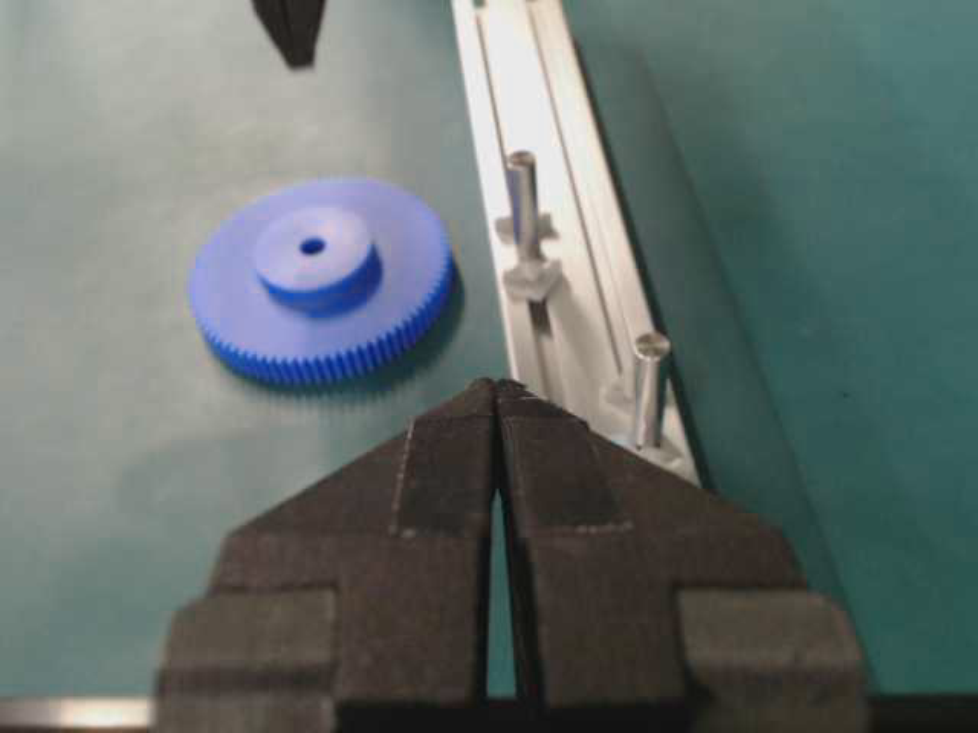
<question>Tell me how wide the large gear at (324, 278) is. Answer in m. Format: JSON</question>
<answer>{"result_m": 0.121}</answer>
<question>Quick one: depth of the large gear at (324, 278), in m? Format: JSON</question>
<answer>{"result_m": 0.446}</answer>
